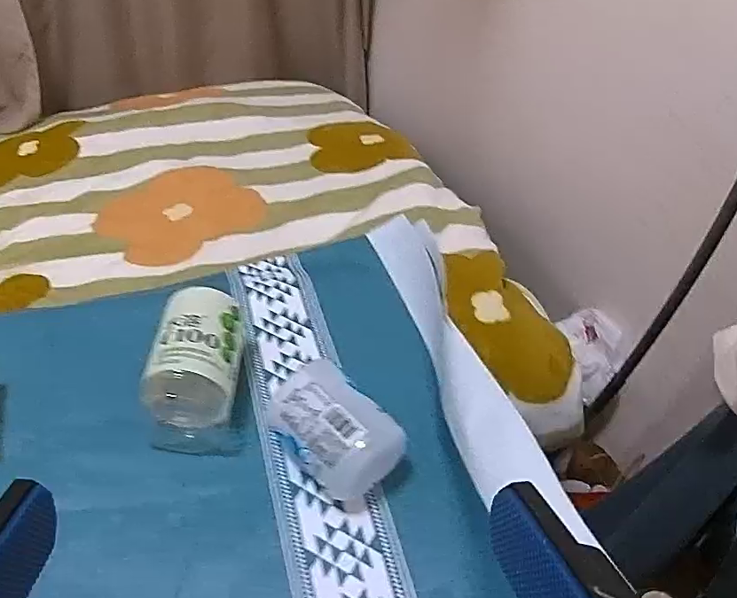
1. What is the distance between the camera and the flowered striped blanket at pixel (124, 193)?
I'd say 91.5 cm.
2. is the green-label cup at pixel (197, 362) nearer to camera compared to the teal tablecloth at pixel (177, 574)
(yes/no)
no
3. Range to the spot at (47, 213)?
Approximately 85.8 cm.
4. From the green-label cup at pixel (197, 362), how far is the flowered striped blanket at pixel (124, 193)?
Looks like 70.7 cm.
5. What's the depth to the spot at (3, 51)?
Around 99.1 cm.
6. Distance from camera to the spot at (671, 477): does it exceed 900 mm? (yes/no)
no
